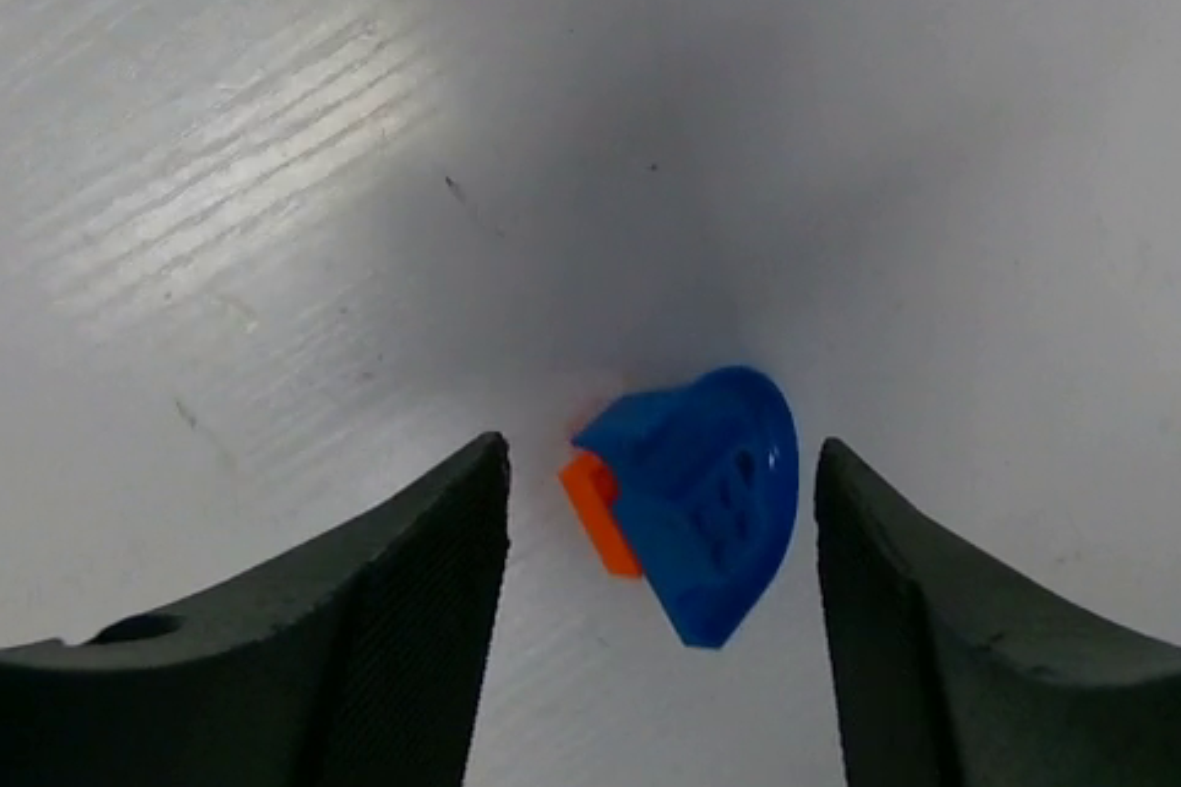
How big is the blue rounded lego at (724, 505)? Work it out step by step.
Actual size ≈ 4.5 cm
Endpoints: (652, 391), (771, 580)
Size in pixels = √((771 - 652)² + (580 - 391)²) = 223 px
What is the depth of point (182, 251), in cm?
16.5
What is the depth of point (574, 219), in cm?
17.6
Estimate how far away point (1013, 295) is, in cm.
19.7
